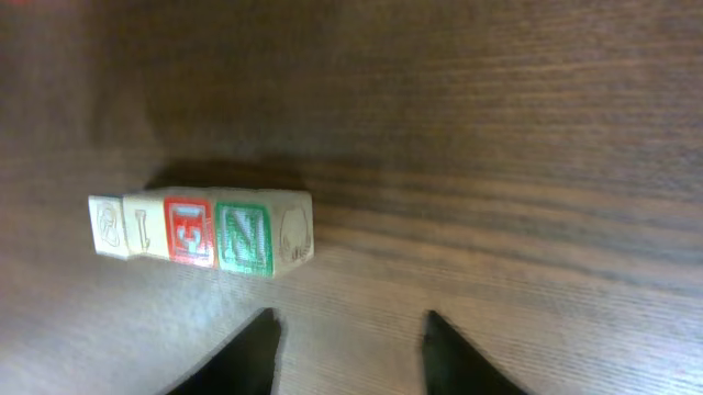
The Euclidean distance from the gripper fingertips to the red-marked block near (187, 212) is 4 inches.
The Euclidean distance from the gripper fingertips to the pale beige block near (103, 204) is 6 inches.
